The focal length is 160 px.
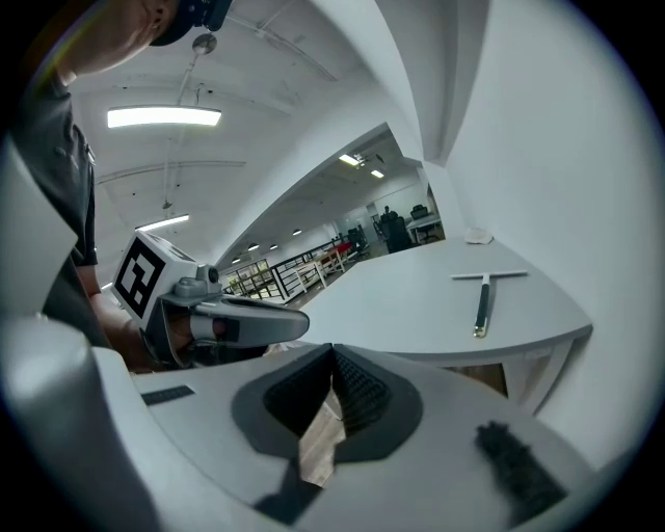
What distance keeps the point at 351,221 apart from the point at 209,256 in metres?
5.059

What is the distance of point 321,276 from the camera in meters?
3.699

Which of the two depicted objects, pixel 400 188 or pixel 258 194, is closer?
pixel 258 194

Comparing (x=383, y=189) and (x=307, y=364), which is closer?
(x=307, y=364)

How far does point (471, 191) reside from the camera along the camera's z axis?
2.478ft

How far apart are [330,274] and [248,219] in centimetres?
281.1

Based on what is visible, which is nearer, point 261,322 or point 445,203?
point 261,322

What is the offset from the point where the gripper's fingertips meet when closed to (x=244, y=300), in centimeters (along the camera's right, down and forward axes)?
(-10.2, -1.6, 6.1)

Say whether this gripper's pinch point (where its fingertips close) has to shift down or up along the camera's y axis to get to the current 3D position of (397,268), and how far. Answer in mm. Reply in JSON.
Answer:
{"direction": "up", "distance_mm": 58}

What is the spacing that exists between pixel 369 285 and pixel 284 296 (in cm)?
352.2

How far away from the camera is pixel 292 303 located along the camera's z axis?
3.566 m

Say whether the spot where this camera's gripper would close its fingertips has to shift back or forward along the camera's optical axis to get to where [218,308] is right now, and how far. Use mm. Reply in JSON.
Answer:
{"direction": "forward", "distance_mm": 24}

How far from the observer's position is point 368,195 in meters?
5.239

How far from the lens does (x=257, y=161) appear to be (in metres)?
2.620

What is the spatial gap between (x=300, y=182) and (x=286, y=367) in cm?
280.9

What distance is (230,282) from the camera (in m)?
4.598

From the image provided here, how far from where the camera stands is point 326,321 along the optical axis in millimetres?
603

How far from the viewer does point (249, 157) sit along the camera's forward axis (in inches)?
105.31

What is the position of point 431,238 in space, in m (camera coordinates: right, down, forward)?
(2.809, -0.917, 4.177)

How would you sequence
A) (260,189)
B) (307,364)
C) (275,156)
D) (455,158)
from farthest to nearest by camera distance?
(260,189) → (275,156) → (455,158) → (307,364)

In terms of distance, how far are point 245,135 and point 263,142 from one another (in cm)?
36.4

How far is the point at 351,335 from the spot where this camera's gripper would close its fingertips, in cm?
38.0

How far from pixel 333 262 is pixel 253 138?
387.8cm

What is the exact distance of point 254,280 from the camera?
464.8 cm

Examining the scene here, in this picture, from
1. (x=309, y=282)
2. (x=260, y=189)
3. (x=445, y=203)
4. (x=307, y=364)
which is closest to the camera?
(x=307, y=364)

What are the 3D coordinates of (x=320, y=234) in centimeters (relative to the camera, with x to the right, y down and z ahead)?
(-54.9, -120.0, 525.5)

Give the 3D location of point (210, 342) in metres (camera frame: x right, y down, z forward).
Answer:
(-0.128, 0.074, 0.125)
